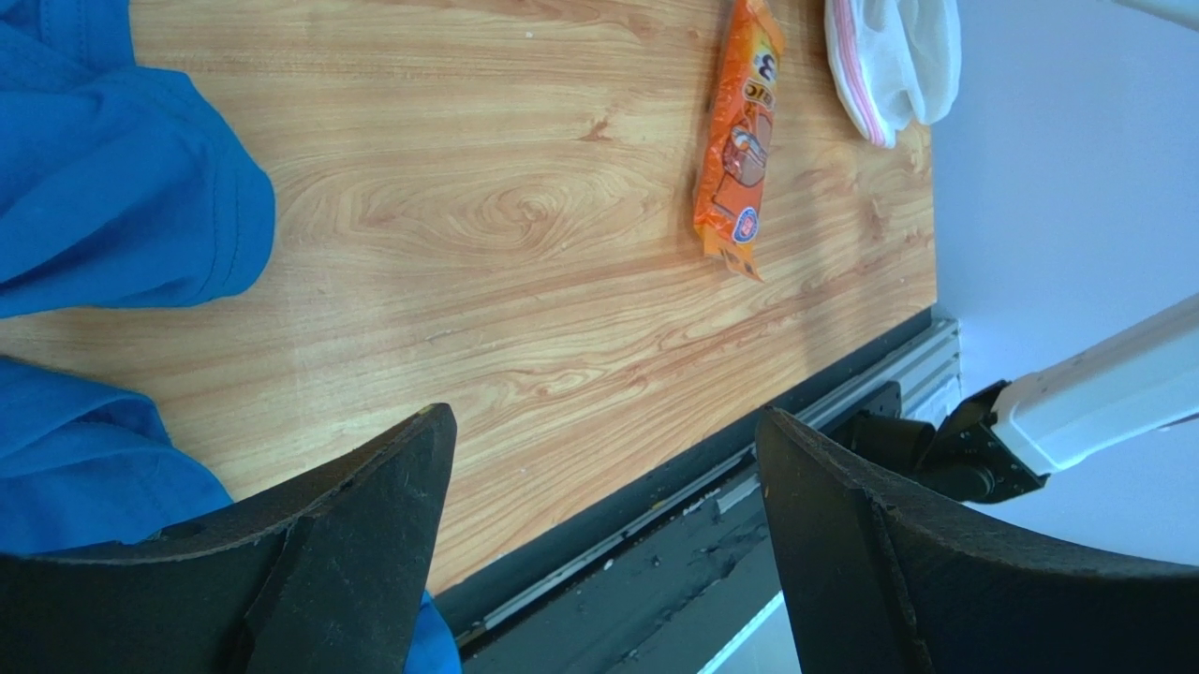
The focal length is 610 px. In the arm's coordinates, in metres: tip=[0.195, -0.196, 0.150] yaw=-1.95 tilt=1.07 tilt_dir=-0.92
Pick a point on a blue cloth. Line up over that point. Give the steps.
Blue cloth: at (135, 188)
Where the gripper would land: (372, 380)
Gap right in the picture ≈ -0.082 m
Gap up in the picture ≈ 0.061 m
Picture right, in the arm's axes = (cos(yaw), sin(yaw)) = (cos(-1.95), sin(-1.95)) = (-0.370, -0.929)
Picture up, in the arm's axes = (-sin(yaw), cos(yaw)) = (0.929, -0.370)
Move = gap right * picture right + gap up * picture up = -0.082 * (-0.370, -0.929) + 0.061 * (0.929, -0.370) = (0.087, 0.054) m
Target = tip + move = (0.195, -0.196) + (0.087, 0.054) = (0.282, -0.142) m
Length of the move = sqrt(0.087^2 + 0.054^2) = 0.102 m
Already lined up (within 0.02 m)? 0.102 >= 0.02, so no
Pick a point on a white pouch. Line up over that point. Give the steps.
White pouch: at (893, 36)
Where the gripper would land: (372, 380)
Gap right in the picture ≈ 0.367 m
Gap up in the picture ≈ 0.248 m
Picture right, in the arm's axes = (cos(yaw), sin(yaw)) = (cos(-1.95), sin(-1.95)) = (-0.370, -0.929)
Picture up, in the arm's axes = (-sin(yaw), cos(yaw)) = (0.929, -0.370)
Move = gap right * picture right + gap up * picture up = 0.367 * (-0.370, -0.929) + 0.248 * (0.929, -0.370) = (0.095, -0.433) m
Target = tip + move = (0.195, -0.196) + (0.095, -0.433) = (0.290, -0.629) m
Length of the move = sqrt(0.095^2 + (-0.433)^2) = 0.443 m
Already lined up (within 0.02 m)? 0.443 >= 0.02, so no
